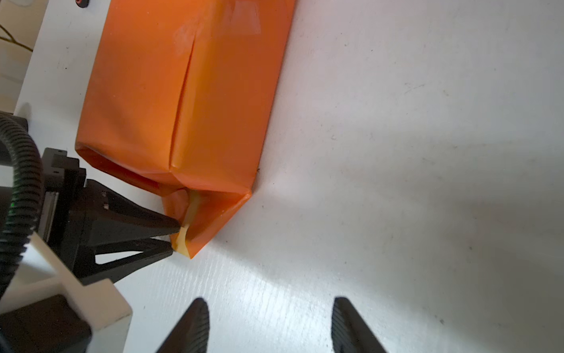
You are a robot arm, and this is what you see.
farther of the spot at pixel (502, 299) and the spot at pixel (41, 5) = spot at pixel (41, 5)
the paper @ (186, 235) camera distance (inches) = 8.8
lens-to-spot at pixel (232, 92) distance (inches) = 6.6
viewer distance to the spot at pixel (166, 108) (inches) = 5.9
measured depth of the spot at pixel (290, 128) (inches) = 7.9
